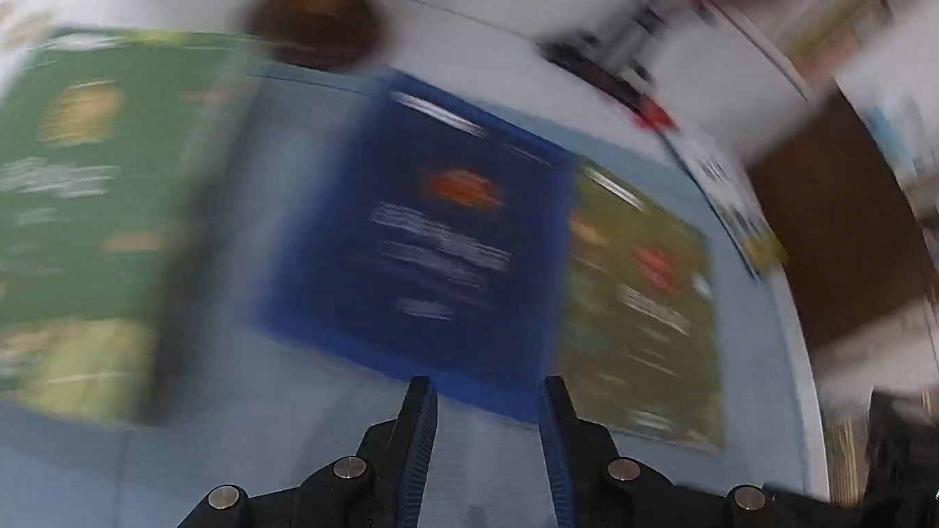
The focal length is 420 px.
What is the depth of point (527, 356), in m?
0.244
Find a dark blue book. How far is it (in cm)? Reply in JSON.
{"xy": [428, 263], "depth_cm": 24.0}
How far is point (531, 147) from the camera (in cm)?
32.2
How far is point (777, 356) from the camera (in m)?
0.394
